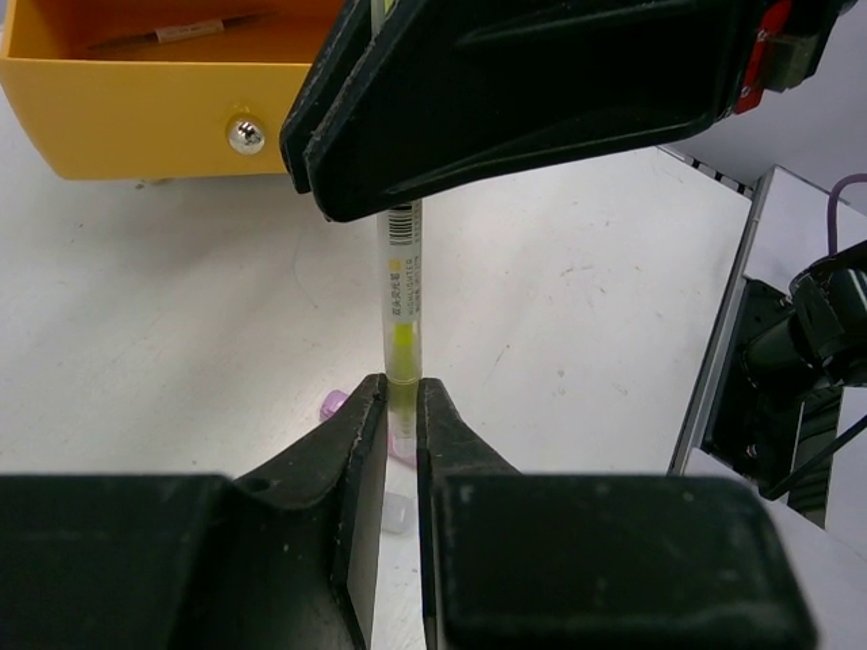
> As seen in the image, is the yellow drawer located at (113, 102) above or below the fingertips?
The yellow drawer located at (113, 102) appears above the fingertips in the image.
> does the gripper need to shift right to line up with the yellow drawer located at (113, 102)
No.
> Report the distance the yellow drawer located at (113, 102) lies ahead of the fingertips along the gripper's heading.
In the pointing direction, the distance still to close between the jaws and the yellow drawer located at (113, 102) is 18.4 centimetres.
